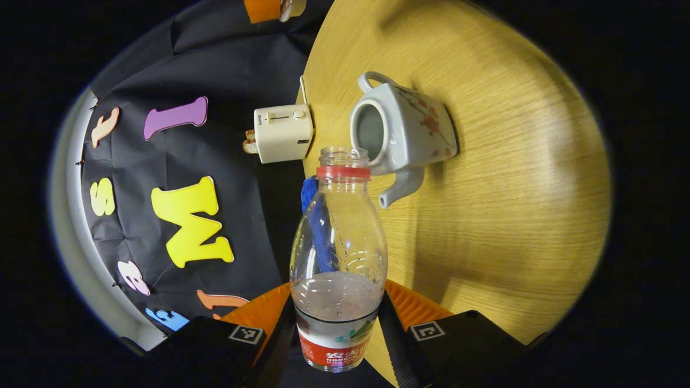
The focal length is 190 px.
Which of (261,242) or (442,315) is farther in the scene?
(261,242)

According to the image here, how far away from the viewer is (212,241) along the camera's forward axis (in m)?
0.539

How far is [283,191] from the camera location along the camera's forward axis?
618 millimetres

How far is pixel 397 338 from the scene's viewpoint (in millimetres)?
63

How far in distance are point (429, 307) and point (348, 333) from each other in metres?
0.053

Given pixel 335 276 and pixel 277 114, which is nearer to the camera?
pixel 335 276

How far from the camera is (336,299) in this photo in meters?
0.086

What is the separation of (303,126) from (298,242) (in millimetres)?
413

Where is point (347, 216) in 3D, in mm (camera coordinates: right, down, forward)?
(1, 13, 94)

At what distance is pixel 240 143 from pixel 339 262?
64.0 cm

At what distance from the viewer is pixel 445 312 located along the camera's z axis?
0.251ft

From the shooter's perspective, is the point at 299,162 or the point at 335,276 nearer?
the point at 335,276

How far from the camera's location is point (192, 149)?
48.9 centimetres

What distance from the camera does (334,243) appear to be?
0.090 m

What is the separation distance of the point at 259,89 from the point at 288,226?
0.581m

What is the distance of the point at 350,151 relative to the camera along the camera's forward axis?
0.098 meters

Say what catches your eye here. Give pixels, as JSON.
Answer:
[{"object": "light wooden table", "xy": [493, 223]}, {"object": "red neck ring", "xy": [344, 173]}]

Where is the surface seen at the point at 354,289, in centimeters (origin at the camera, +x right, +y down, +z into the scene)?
(0.5, 5.8, 8.8)
